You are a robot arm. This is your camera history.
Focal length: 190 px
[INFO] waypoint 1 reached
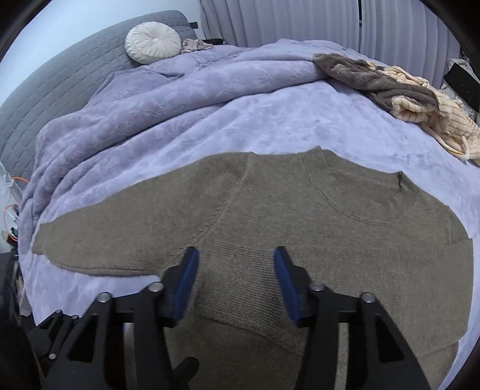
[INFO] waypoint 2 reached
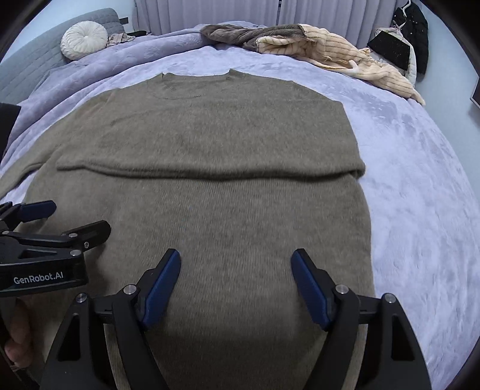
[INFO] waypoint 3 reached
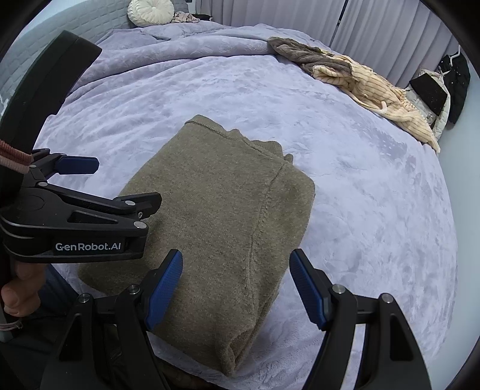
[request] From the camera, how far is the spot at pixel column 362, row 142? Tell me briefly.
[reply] 0.344 m or so.
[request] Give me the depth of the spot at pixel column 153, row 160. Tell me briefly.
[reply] About 0.211 m from the camera.
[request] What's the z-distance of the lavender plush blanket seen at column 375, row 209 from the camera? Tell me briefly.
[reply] It's roughly 0.259 m from the lens.
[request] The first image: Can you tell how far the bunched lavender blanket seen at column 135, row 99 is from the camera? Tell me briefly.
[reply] I'd say 0.353 m.
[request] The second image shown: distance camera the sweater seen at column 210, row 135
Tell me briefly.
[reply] Roughly 0.172 m from the viewpoint.
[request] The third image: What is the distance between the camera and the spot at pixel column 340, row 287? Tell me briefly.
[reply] About 0.071 m from the camera.
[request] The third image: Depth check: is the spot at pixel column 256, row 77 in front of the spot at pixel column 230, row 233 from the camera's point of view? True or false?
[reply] false
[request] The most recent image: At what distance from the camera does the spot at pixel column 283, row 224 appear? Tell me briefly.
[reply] Somewhere near 0.184 m.
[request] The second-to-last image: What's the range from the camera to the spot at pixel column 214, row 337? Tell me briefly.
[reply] 0.087 m.
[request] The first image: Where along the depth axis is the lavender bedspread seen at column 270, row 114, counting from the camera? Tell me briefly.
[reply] Looks like 0.315 m.
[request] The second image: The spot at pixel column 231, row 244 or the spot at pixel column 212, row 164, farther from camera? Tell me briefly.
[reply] The spot at pixel column 212, row 164 is deeper.
